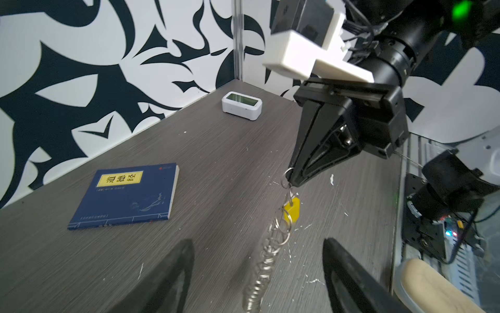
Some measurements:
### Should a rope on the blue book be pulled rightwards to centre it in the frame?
yes

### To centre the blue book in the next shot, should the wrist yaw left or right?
left

